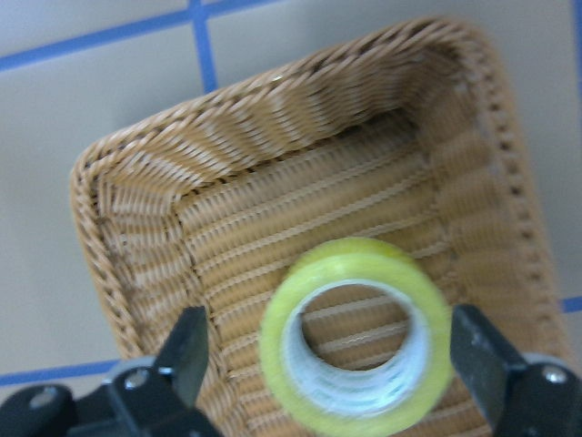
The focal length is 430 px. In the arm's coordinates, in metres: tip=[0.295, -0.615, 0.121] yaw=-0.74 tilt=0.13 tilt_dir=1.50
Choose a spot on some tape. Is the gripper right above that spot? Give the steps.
Tape: pixel (378, 401)
Where the gripper would land: (333, 271)
Gap right in the picture ≈ 0.027 m
Gap up in the picture ≈ -0.081 m
Picture right, in the arm's axes = (cos(yaw), sin(yaw)) = (cos(-0.74), sin(-0.74)) = (0.738, -0.674)
Picture up, in the arm's axes = (-sin(yaw), cos(yaw)) = (0.674, 0.738)
Move = gap right * picture right + gap up * picture up = 0.027 * (0.738, -0.674) + (-0.081) * (0.674, 0.738) = (-0.035, -0.078) m
New position = tip + move = (0.295, -0.615) + (-0.035, -0.078) = (0.260, -0.693) m
Distance to move = sqrt((-0.035)^2 + (-0.078)^2) = 0.085 m
Lined up (within 0.02 m)? 0.085 >= 0.02, so no
